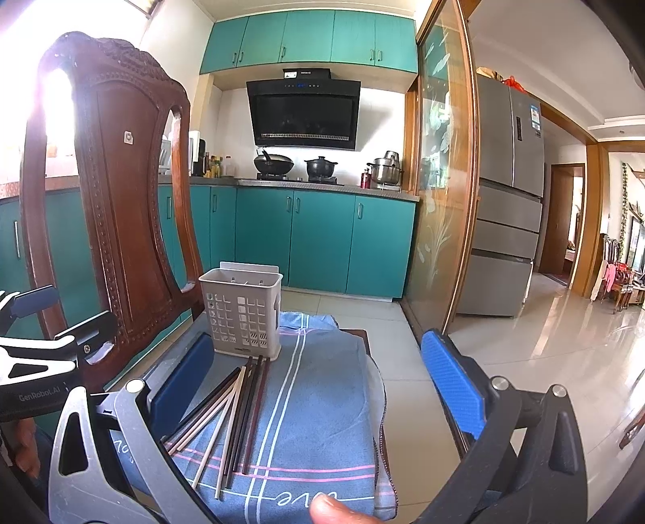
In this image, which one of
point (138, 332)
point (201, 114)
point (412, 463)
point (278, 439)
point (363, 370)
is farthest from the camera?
point (201, 114)

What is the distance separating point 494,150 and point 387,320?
1.398 meters

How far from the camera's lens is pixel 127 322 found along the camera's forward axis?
293mm

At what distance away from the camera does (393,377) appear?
3.293 feet

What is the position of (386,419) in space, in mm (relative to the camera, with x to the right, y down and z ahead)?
(252, 589, 766)

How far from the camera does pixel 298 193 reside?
163.8 centimetres

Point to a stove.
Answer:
(322, 180)

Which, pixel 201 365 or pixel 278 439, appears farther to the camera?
pixel 278 439

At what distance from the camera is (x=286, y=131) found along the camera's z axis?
1905 mm

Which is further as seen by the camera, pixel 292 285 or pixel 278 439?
pixel 292 285

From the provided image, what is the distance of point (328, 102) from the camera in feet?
5.453

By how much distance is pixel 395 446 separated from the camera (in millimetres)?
641

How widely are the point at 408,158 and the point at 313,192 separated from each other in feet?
3.113

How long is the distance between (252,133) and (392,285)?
5.928 feet

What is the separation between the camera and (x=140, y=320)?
1.066ft

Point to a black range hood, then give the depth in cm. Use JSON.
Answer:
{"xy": [304, 113], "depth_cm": 175.5}

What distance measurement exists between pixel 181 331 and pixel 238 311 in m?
0.961

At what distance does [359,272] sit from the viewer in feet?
5.707

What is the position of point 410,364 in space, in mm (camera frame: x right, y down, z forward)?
(454, 507, 1089)

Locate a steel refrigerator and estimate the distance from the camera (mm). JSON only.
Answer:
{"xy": [508, 198], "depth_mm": 1326}
